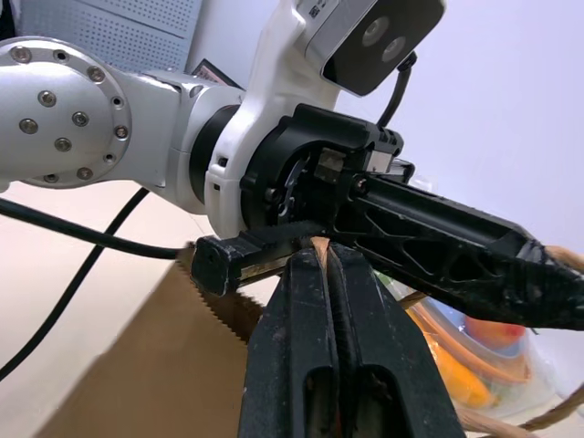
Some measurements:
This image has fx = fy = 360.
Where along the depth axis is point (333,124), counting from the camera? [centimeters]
Its depth is about 11.7 centimeters.
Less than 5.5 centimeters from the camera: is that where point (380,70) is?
no
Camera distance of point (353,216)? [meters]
Roughly 0.115 meters from the viewpoint.
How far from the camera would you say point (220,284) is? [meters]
Close to 0.094 meters.
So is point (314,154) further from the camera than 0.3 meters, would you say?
no
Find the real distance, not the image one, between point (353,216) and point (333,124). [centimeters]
Around 3.1 centimeters.
